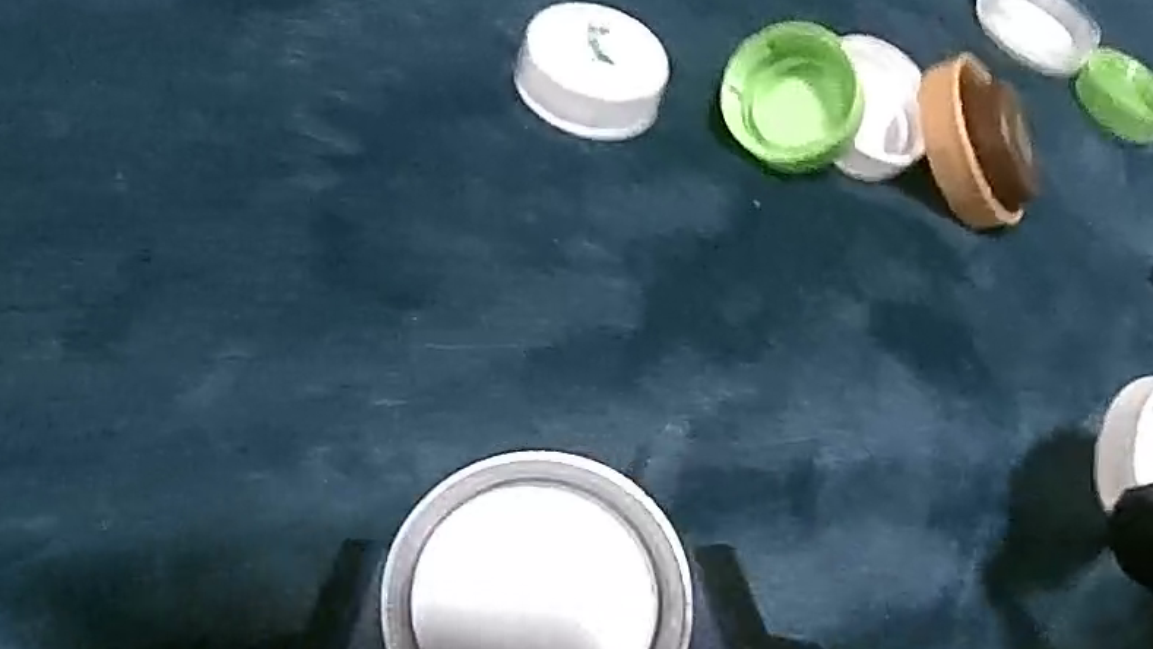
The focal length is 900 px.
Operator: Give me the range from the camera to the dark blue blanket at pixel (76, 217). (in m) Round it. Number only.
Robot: 0.15
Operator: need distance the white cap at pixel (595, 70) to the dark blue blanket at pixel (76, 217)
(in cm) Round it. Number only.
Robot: 11
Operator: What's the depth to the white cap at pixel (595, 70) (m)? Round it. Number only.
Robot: 0.17
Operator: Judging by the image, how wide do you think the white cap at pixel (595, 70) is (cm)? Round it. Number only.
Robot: 3
